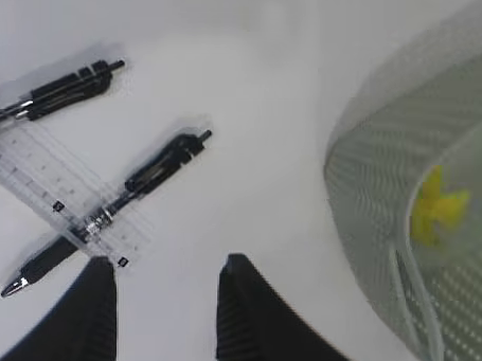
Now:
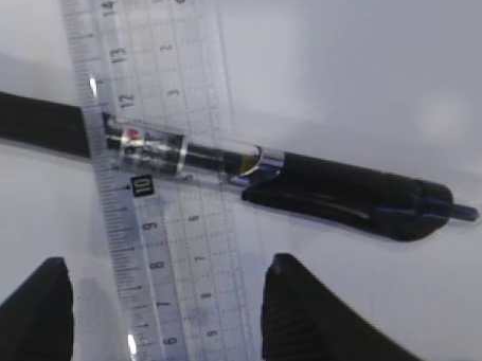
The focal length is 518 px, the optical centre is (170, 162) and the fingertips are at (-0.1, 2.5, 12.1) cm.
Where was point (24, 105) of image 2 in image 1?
out of view
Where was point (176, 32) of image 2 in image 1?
out of view
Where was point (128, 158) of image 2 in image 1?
out of view
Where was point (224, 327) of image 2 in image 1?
[63, 173]
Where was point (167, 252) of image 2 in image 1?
[14, 161]
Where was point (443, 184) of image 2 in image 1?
[100, 59]
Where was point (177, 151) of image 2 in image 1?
out of view
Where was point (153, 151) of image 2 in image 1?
out of view
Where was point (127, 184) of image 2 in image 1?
out of view
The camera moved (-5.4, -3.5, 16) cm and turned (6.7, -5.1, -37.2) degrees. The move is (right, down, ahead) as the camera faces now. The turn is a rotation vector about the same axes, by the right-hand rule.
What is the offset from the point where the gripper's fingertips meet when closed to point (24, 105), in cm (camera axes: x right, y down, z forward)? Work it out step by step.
Match in image 1: out of view, so can't triangulate
Depth ≈ 11.9 cm
Right of the camera = (x − centre x) × depth / focal length = (24 − 170) × 11.9 / 518 = -3.4 cm
Down from the camera = (y − centre y) × depth / focal length = (105 − 162) × 11.9 / 518 = -1.3 cm
From the fingertips = (right, down, depth) − fingertips = (-3.4, -1.3, 11.9) − (-0.1, 2.5, 12.1) = (-3.3, -3.8, -0.2) cm
Is that point where the fingertips would close? no
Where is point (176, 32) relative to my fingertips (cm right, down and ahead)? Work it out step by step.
Match in image 1: out of view, so can't triangulate
Depth ≈ 12.3 cm
Right of the camera = (x − centre x) × depth / focal length = (176 − 170) × 12.3 / 518 = 0.1 cm
Down from the camera = (y − centre y) × depth / focal length = (32 − 162) × 12.3 / 518 = -3.1 cm
From the fingertips = (right, down, depth) − fingertips = (0.1, -3.1, 12.3) − (-0.1, 2.5, 12.1) = (0.2, -5.6, 0.2) cm
Is that point where the fingertips would close? no
